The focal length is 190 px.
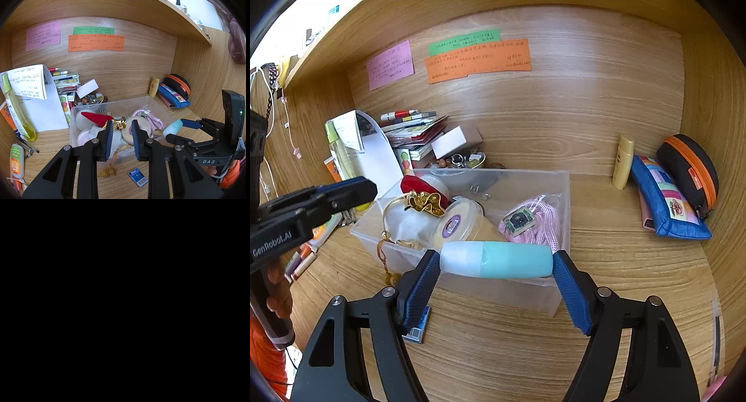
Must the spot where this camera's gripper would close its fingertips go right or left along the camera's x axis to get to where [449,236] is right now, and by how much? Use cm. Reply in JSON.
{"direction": "left", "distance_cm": 4.6}

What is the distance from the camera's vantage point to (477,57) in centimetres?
27.2

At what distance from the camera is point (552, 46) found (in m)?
0.232

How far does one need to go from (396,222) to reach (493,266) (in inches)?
6.09

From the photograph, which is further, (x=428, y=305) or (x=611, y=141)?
(x=611, y=141)

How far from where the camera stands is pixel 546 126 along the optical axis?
33.1 centimetres

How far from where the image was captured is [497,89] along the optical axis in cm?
30.9

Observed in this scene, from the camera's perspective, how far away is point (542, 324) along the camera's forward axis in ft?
0.534

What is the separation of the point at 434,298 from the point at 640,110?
0.452m

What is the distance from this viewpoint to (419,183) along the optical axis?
0.752ft

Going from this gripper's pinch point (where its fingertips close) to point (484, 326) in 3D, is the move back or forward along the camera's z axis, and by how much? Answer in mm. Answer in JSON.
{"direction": "forward", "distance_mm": 39}

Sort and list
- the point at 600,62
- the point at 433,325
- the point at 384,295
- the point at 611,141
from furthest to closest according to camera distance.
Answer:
the point at 611,141, the point at 600,62, the point at 433,325, the point at 384,295

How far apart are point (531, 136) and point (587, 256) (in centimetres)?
24.3

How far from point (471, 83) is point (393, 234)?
297 mm

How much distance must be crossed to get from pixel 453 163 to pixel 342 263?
0.274 metres

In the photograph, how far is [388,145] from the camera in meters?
0.283

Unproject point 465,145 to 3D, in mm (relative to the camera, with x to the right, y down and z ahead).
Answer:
(-53, -107, 328)

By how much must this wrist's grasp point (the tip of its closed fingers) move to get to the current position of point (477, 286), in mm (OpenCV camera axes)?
(-17, 39, 38)

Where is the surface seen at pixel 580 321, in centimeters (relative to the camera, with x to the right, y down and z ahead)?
(3.7, 5.0, 6.5)

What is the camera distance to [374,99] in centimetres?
36.0

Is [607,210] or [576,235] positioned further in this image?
[607,210]

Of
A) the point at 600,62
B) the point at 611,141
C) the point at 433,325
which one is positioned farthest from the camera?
the point at 611,141

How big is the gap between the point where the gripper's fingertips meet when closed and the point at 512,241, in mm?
98

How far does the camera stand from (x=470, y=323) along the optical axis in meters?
0.172

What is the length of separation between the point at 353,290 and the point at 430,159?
0.270m

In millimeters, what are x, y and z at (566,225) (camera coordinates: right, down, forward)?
(64, 17, 163)
